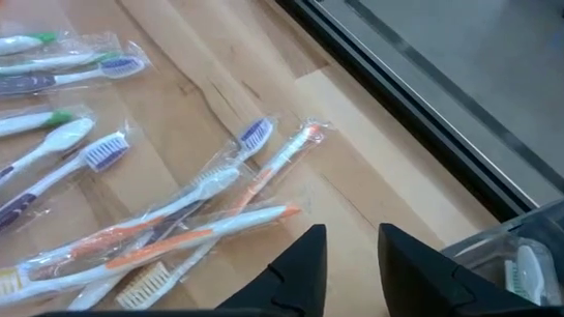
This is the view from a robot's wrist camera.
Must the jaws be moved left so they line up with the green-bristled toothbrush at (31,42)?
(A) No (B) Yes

B

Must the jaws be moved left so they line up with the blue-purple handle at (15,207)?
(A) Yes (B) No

A

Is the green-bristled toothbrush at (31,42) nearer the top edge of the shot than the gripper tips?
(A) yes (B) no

A

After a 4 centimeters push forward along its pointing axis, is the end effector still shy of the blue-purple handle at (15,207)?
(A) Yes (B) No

A

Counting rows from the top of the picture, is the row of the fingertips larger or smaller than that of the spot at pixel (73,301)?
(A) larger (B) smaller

B

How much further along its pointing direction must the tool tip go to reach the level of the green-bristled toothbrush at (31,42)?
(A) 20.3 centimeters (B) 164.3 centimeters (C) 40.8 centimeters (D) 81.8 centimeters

A

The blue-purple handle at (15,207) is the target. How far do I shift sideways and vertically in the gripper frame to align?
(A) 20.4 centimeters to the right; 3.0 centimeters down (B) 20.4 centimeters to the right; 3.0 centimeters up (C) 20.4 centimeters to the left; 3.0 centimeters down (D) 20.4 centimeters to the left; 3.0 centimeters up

C

